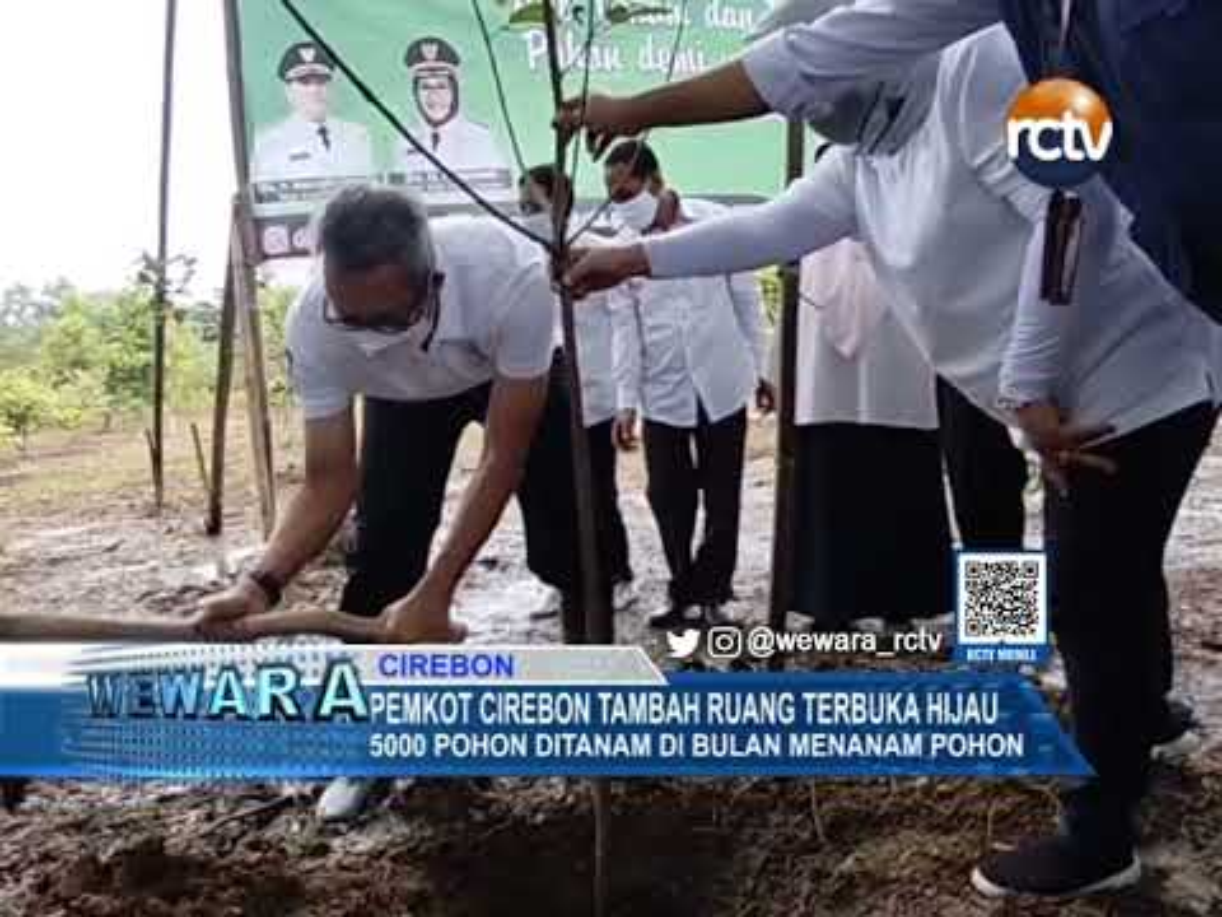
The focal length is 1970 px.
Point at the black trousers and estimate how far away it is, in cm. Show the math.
Location: (1118, 607)
Endpoints: (1098, 836), (1144, 429)
Size in the image = √((1144 − 1098)² + (836 − 429)²) = 410 px
Real size ≈ 72.5 cm
Distance = focal length × real size / size in the image = 1970 × 72.5 / 410 = 348.4 cm
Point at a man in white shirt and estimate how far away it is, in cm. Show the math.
Location: (416, 416)
Endpoints: (360, 808), (441, 222)
Size in the image = √((441 − 360)² + (808 − 222)²) = 592 px
Real size ≈ 119.0 cm
Distance = focal length × real size / size in the image = 1970 × 119.0 / 592 = 396.0 cm
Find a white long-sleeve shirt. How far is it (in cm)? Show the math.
Location: (978, 258)
Endpoints: (800, 182), (1207, 370)
Size in the image = √((1207 − 800)² + (370 − 182)²) = 448 px
Real size ≈ 77.8 cm
Distance = focal length × real size / size in the image = 1970 × 77.8 / 448 = 342.1 cm
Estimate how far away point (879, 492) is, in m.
4.55
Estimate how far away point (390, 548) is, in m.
4.30
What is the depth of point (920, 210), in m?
3.49
